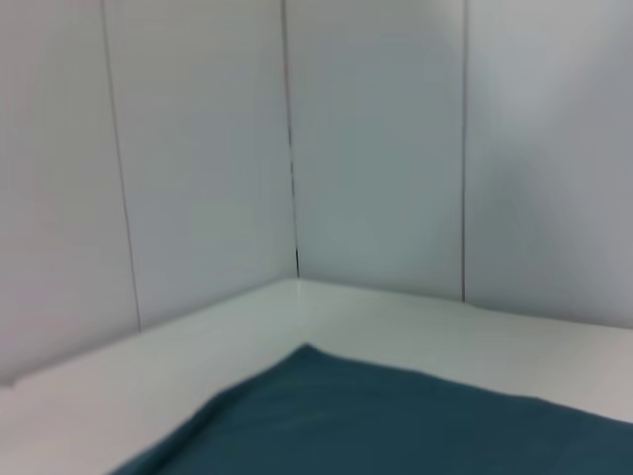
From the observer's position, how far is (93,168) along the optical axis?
2.988 feet

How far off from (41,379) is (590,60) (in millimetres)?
881

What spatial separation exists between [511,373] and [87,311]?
629 millimetres

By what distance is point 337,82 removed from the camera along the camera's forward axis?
3.722 feet

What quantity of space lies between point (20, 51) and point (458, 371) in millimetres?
710

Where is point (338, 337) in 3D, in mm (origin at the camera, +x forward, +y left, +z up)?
(905, -24, -149)

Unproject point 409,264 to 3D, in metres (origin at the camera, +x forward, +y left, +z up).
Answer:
(1.114, -0.162, -0.048)

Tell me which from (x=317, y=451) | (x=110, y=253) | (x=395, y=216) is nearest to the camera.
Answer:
(x=317, y=451)

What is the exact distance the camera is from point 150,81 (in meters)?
0.967

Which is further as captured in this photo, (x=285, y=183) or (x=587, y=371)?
(x=285, y=183)

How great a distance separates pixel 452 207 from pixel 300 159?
1.149 feet

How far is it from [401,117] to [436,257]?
0.258 meters

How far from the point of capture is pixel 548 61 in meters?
0.890

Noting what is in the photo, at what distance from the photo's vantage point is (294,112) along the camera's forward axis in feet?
3.987

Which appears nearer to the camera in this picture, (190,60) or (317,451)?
(317,451)

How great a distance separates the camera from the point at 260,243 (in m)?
1.210

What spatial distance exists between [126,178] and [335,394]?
1.633ft

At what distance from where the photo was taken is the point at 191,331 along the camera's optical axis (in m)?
0.980

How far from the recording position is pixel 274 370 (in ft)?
2.570

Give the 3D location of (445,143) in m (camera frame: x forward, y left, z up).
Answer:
(1.021, -0.208, 0.162)

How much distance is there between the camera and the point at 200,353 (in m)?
0.875

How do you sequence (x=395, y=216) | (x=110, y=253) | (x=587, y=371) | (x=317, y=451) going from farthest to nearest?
(x=395, y=216), (x=110, y=253), (x=587, y=371), (x=317, y=451)

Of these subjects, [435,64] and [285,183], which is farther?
[285,183]
